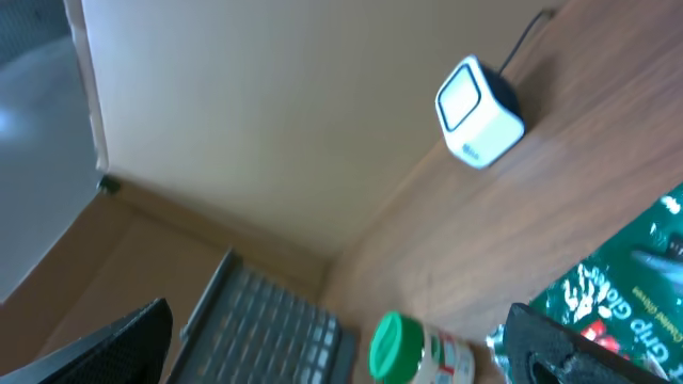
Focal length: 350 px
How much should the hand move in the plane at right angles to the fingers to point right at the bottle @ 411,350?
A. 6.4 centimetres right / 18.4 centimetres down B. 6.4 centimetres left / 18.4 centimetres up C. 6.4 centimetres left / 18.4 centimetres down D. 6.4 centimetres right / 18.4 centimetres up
A. 6.4 centimetres right / 18.4 centimetres down
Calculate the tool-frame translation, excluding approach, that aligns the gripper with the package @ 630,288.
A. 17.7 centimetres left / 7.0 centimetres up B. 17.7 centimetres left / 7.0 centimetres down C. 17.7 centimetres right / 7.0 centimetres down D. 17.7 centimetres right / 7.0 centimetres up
C. 17.7 centimetres right / 7.0 centimetres down
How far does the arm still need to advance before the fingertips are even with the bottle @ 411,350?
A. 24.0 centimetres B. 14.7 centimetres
B. 14.7 centimetres
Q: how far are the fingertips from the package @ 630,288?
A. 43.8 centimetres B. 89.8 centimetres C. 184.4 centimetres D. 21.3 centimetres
D. 21.3 centimetres
